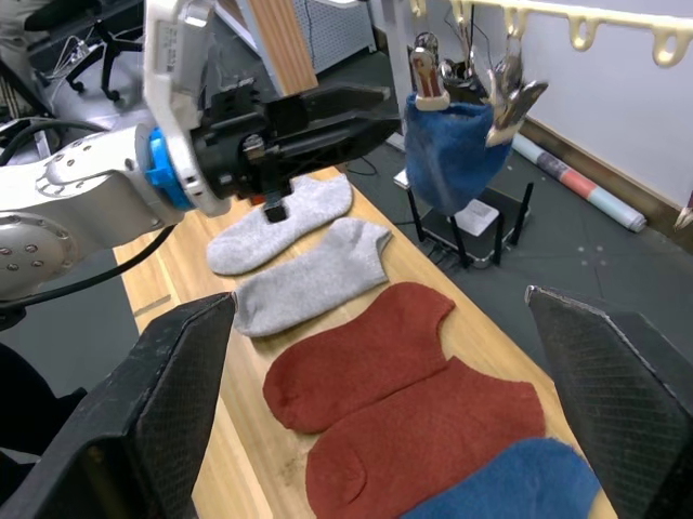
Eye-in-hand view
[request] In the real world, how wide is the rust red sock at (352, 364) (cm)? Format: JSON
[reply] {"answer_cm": 7.6}
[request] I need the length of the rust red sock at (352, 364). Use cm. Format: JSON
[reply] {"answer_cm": 19.0}
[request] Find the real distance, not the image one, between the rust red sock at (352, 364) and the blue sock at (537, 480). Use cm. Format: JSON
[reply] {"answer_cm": 17.0}
